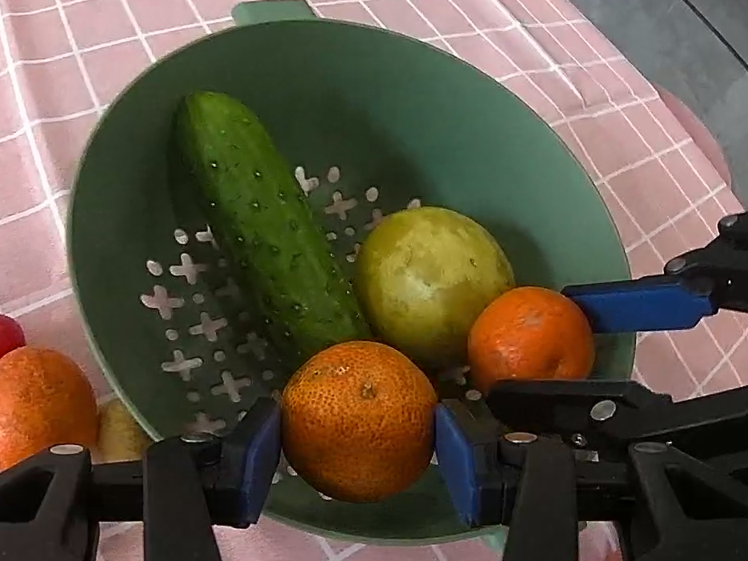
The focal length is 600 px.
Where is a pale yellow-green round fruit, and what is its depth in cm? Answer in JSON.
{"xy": [434, 281], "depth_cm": 20.9}
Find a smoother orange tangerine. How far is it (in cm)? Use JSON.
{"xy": [529, 334], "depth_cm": 17.8}
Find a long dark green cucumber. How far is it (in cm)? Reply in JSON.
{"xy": [265, 224], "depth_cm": 20.3}
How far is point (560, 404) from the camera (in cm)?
15.3
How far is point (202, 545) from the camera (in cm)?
6.8
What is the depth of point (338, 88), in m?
0.248
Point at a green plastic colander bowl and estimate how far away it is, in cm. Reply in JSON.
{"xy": [522, 121], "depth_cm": 23.9}
